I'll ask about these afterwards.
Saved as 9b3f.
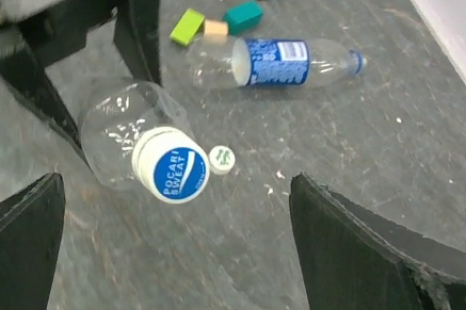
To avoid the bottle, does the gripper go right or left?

Right

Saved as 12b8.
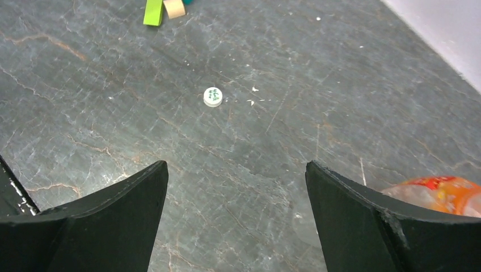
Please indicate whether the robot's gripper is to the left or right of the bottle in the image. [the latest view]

Left

